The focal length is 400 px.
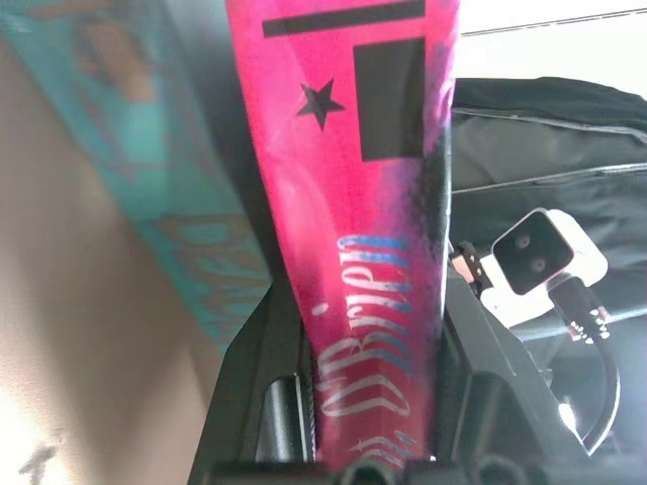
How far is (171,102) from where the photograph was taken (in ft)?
0.250

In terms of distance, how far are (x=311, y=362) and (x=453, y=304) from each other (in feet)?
0.088

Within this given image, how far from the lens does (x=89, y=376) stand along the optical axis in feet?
0.263

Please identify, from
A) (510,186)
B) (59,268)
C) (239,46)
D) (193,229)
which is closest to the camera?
(239,46)

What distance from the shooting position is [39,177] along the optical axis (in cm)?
7.0

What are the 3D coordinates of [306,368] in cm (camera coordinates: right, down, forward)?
(-0.3, 2.0, 6.5)

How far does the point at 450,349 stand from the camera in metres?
0.063

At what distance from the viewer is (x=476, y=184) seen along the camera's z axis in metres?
0.547

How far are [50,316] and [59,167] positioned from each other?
28mm

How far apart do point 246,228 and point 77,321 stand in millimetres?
41

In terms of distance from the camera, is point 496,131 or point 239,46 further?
point 496,131

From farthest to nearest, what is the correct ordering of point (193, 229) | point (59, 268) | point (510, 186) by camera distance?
point (510, 186), point (193, 229), point (59, 268)

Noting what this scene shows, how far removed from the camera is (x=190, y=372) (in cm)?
11.7

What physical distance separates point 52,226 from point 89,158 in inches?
0.74

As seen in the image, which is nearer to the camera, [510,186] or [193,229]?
[193,229]

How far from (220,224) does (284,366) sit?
0.048 meters

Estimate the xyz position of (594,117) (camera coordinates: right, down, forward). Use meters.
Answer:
(0.375, -0.176, 0.542)

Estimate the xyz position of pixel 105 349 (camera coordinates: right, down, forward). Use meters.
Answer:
(-0.046, 0.022, 0.084)

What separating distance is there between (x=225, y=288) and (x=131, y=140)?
0.163ft

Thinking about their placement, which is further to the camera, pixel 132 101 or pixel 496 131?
pixel 496 131

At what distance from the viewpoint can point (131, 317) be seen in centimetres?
9.3

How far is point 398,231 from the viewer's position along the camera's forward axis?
5.7cm

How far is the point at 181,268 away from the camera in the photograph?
11.0 centimetres
